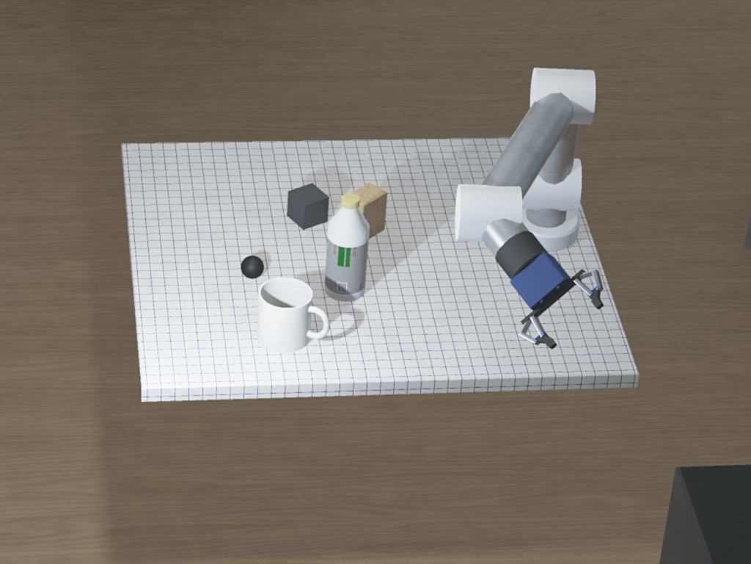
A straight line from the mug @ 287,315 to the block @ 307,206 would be 0.36 metres long.
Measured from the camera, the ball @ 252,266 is 4.28 metres away.
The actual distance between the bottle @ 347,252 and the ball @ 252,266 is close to 0.18 metres.
